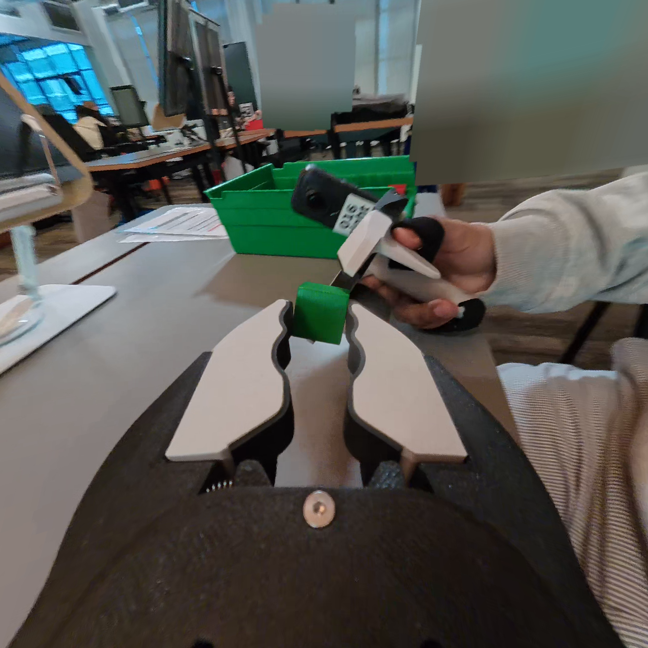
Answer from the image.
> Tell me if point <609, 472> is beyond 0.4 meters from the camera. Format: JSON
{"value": false}
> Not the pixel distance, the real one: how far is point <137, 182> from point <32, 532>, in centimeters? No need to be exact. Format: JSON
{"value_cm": 267}
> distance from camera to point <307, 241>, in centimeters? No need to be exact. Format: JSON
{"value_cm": 41}
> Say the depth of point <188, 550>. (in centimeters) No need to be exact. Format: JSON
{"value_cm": 5}
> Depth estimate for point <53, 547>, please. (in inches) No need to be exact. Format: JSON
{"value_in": 6}
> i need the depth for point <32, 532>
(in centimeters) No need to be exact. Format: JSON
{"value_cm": 17}
